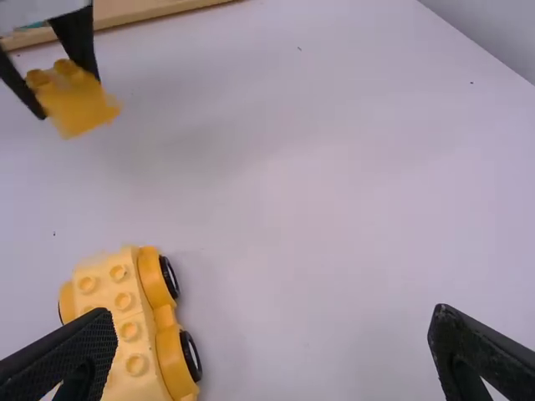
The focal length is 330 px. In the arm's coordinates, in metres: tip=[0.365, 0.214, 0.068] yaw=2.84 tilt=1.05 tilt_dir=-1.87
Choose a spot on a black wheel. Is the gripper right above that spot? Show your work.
Black wheel: at (192, 358)
Where the gripper would land: (271, 373)
Gap right in the image: about -0.040 m
Gap up in the image: about 0.004 m
Image right, in the arm's axes = (cos(yaw), sin(yaw)) = (cos(2.84), sin(2.84)) = (-0.955, 0.297)
Image up, in the arm's axes = (-sin(yaw), cos(yaw)) = (-0.297, -0.955)
Move = gap right * image right + gap up * image up = -0.040 * (-0.955, 0.297) + 0.004 * (-0.297, -0.955) = (0.037, -0.016) m
Goal = tip + move = (0.365, 0.214) + (0.037, -0.016) = (0.402, 0.198) m
Length of the move = sqrt(0.037^2 + (-0.016)^2) = 0.040 m
Lined up (within 0.02 m)? 0.040 >= 0.02, so no
